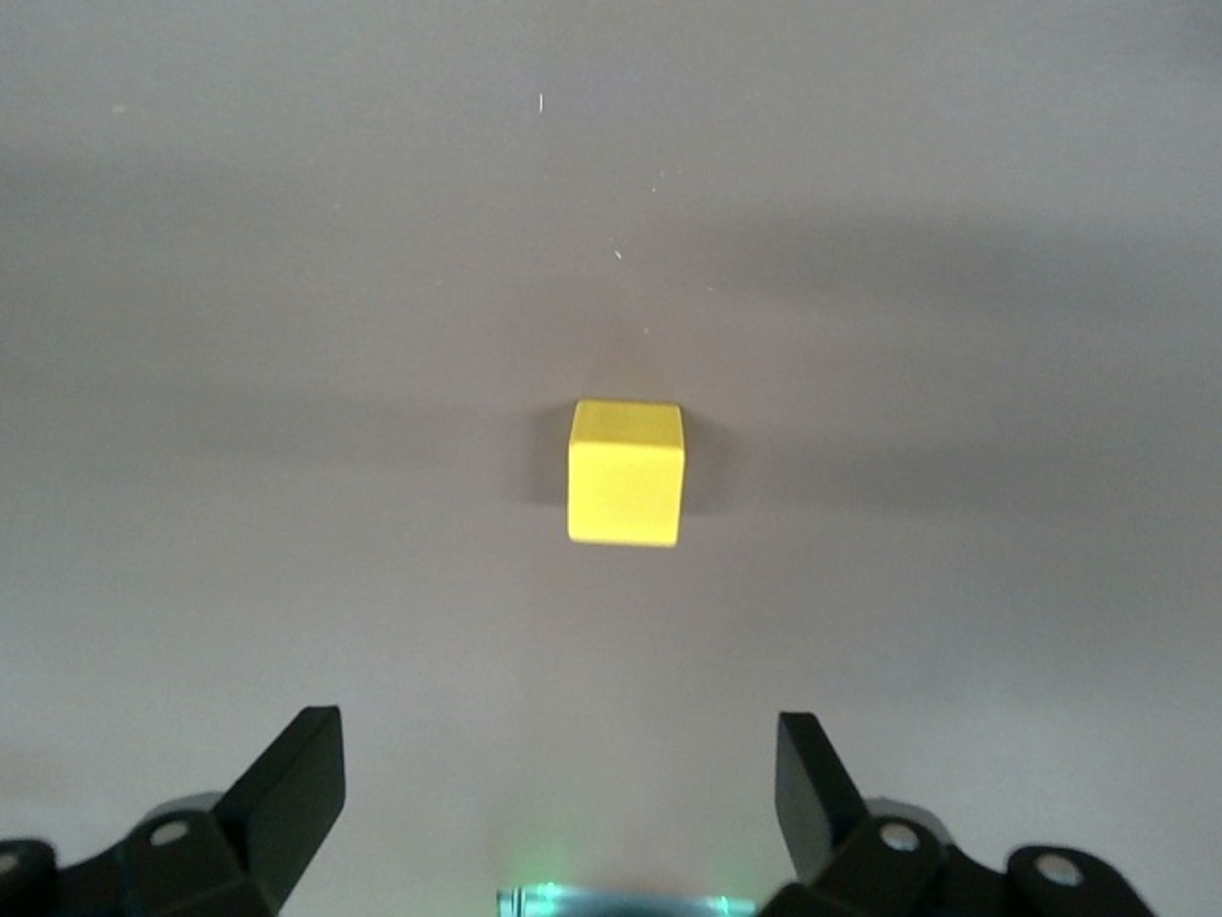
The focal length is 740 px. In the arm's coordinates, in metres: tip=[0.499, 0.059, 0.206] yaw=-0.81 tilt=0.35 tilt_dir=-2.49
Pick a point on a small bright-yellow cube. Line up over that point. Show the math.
Small bright-yellow cube: at (623, 474)
Going straight down, the gripper lands at: (604, 388)
Offset right in the image ≈ 0.010 m
Offset up in the image ≈ -0.019 m
Image right, in the arm's axes = (cos(yaw), sin(yaw)) = (cos(-0.81), sin(-0.81)) = (0.689, -0.724)
Image up, in the arm's axes = (-sin(yaw), cos(yaw)) = (0.724, 0.689)
Move = offset right · image right + offset up · image up = 0.010 · (0.689, -0.724) + (-0.019) · (0.724, 0.689) = (-0.007, -0.020) m
Goal = tip + move = (0.499, 0.059) + (-0.007, -0.020) = (0.492, 0.039) m
Length of the move = √((-0.007)² + (-0.020)²) = 0.021 m
Lined up already (within 0.02 m)? 0.021 ≥ 0.02, so no
